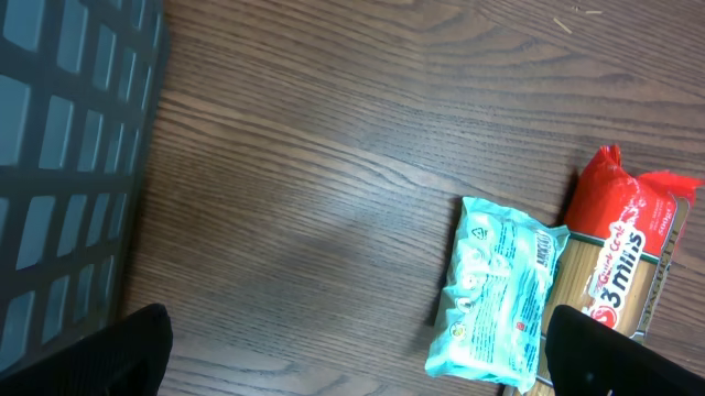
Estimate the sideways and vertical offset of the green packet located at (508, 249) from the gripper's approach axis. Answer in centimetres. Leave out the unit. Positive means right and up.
[10.9, -6.9]
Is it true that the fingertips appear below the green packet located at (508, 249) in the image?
yes
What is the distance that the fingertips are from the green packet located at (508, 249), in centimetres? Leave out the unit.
19.0
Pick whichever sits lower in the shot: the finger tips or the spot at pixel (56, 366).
the spot at pixel (56, 366)
